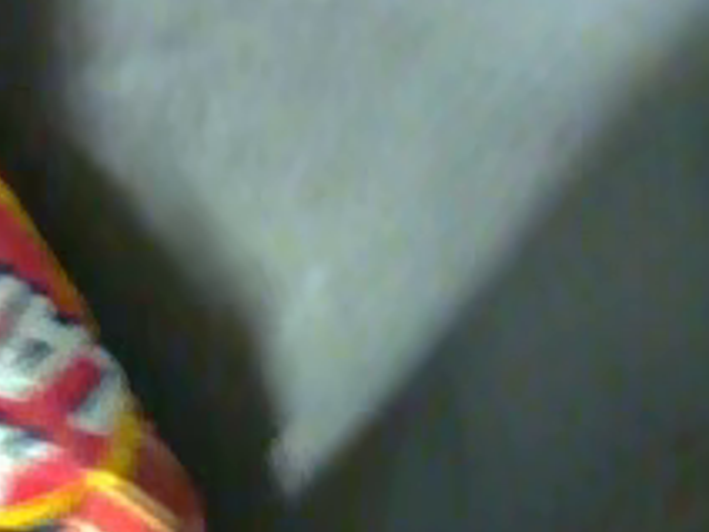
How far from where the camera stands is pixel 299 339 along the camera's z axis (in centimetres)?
7.8

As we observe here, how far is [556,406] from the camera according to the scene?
76 mm

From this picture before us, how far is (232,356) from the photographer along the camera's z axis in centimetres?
7.9

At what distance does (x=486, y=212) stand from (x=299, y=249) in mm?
12

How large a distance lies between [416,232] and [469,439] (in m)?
0.016

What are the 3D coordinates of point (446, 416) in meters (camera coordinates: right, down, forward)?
(0.006, 0.011, 0.078)

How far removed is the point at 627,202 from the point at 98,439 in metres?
0.038

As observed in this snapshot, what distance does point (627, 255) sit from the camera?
7.1cm

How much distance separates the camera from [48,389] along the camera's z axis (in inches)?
2.91

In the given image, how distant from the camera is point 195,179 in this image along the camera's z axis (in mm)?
73

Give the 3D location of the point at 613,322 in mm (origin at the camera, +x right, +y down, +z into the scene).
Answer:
(16, 4, 73)

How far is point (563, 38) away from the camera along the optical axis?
0.216 ft

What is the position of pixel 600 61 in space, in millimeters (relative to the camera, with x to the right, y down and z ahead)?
(13, -11, 66)

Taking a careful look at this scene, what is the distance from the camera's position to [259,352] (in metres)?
0.079

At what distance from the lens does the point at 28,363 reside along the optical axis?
0.241 ft
